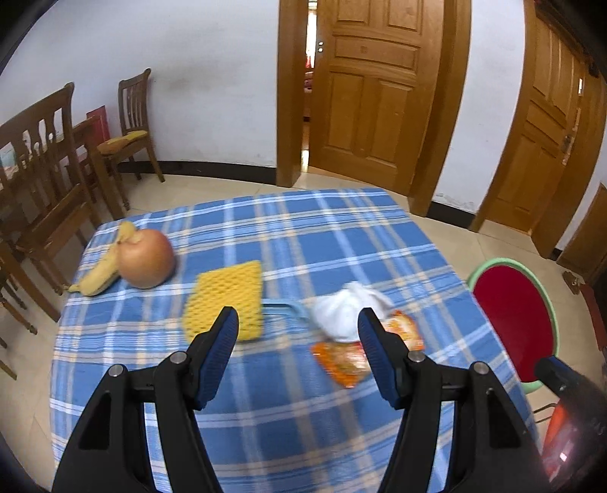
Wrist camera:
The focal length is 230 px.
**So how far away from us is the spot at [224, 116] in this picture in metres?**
Approximately 1.23 metres

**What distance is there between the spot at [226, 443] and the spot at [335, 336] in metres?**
Approximately 0.13 metres

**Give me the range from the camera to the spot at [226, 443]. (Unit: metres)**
Approximately 0.13 metres

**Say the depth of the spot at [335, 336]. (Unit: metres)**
Approximately 0.18 metres

